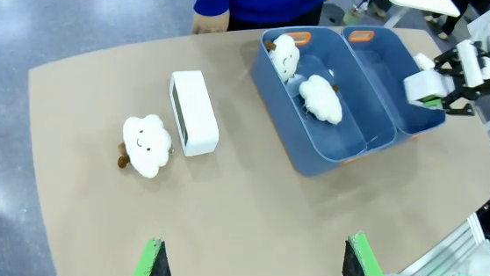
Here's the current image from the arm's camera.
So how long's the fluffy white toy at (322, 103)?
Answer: 100 mm
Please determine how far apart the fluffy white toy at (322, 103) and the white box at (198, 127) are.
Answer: 252 mm
